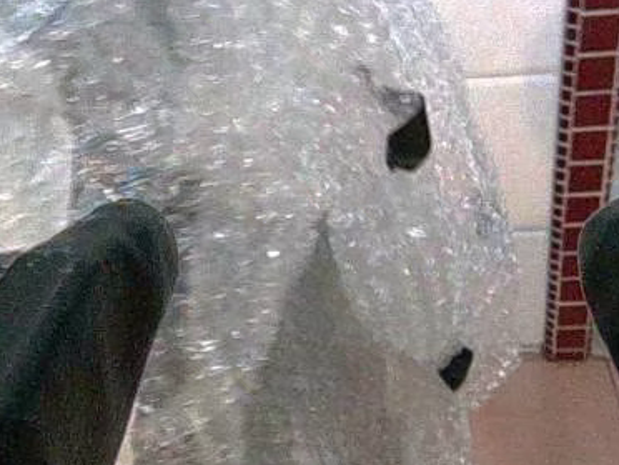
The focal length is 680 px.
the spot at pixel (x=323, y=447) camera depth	0.243 meters
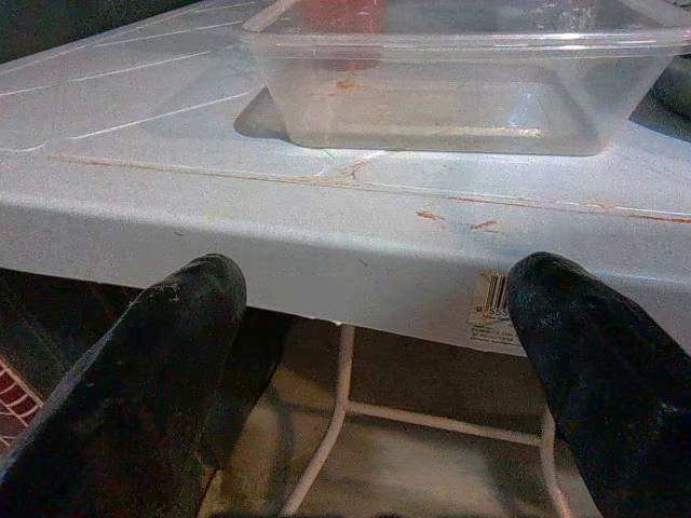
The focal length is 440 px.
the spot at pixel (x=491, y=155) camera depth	0.189 meters
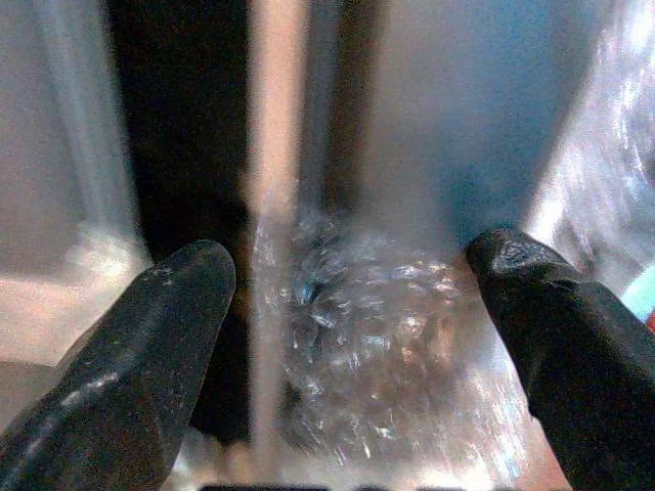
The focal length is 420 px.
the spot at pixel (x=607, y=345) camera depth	0.065 meters
